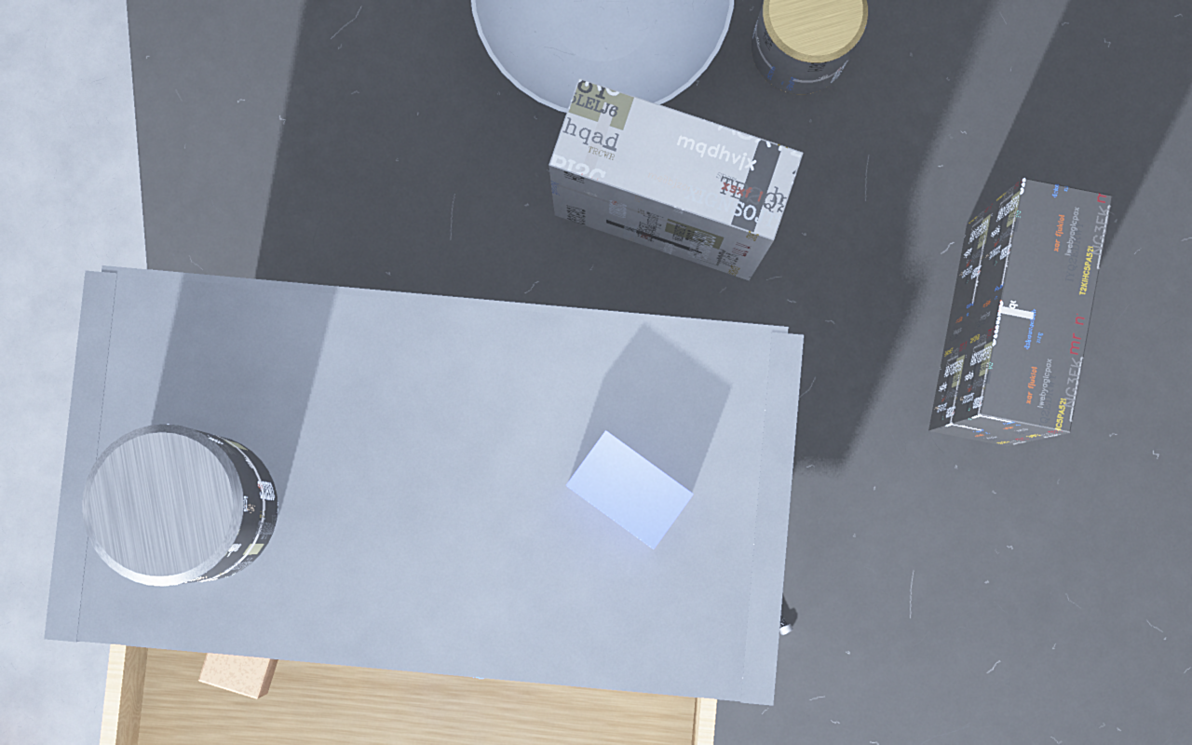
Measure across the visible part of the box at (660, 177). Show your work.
Physical span ≈ 15.3 cm
Edges: (557, 143), (780, 218)
Span in pixels = √((780 − 557)² + (218 − 143)²) = 235 px
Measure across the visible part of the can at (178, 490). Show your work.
Physical span ≈ 7.2 cm
Edges: (172, 425), (187, 582)
Span in pixels = √((187 − 172)² + (582 − 425)²) = 158 px
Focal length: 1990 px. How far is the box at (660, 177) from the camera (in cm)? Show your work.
Distance from the camera = focal length × physical span ÷ span in pixels = 1990 × 15.3 ÷ 235 = 129.6 cm
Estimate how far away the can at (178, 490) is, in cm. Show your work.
Distance from the camera = focal length × physical span ÷ span in pixels = 1990 × 7.2 ÷ 158 = 90.7 cm
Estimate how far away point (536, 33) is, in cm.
150.3
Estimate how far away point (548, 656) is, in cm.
101.6
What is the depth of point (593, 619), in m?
1.02
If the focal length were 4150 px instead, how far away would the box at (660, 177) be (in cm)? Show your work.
Distance from the camera = focal length × physical span ÷ span in pixels = 4150 × 15.3 ÷ 235 = 270.2 cm
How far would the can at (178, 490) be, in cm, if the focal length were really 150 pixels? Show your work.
Distance from the camera = focal length × physical span ÷ span in pixels = 150 × 7.2 ÷ 158 = 6.8 cm
